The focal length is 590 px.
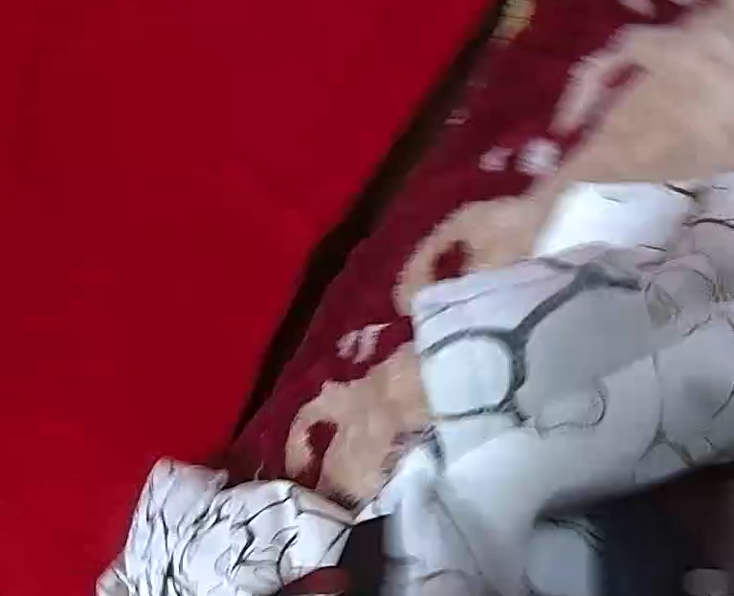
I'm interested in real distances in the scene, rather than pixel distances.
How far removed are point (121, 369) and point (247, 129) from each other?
18.6 cm

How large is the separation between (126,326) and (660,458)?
0.35m

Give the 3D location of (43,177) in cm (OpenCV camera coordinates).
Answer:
(-23.2, -8.2, 36.4)

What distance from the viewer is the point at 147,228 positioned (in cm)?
34.6

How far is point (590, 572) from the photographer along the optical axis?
0.08m

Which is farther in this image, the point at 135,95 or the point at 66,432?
the point at 66,432

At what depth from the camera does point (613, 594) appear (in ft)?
0.24

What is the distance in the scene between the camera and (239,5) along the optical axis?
1.005 feet

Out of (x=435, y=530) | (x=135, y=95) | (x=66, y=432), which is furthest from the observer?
(x=66, y=432)

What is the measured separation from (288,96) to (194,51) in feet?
0.23

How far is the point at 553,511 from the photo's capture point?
0.09 meters

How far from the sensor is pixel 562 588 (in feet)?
0.26

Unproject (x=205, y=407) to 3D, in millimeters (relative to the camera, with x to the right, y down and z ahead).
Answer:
(-108, 70, 373)

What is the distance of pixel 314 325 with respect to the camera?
30.1cm

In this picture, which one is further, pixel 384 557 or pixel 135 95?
pixel 135 95

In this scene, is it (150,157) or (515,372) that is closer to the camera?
(515,372)

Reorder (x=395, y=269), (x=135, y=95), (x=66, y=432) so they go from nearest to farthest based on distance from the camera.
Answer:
(x=395, y=269) → (x=135, y=95) → (x=66, y=432)

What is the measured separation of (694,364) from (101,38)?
383mm

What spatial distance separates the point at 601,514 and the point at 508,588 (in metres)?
0.02

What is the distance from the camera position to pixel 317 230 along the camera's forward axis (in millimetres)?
320

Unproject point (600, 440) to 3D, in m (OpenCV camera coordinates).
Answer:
(0.035, 0.022, 0.083)

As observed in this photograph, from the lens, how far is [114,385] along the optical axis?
387 millimetres

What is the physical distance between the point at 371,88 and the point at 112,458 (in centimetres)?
32.5
